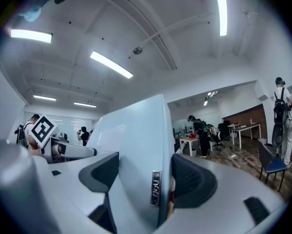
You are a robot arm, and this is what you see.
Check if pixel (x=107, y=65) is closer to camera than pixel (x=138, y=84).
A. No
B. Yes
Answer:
B.
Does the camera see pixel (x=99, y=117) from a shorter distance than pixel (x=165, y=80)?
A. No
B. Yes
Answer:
A.
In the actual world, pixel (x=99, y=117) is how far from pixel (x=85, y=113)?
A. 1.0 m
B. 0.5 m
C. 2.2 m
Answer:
A.
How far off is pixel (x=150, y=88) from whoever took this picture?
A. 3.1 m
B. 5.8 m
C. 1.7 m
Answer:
A.
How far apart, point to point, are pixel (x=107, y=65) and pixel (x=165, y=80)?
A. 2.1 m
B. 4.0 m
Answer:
A.
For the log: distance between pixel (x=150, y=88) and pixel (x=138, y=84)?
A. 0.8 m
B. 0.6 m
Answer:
A.
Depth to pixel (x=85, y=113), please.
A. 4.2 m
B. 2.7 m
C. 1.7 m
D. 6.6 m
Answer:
A.
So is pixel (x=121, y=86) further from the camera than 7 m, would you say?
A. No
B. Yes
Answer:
A.
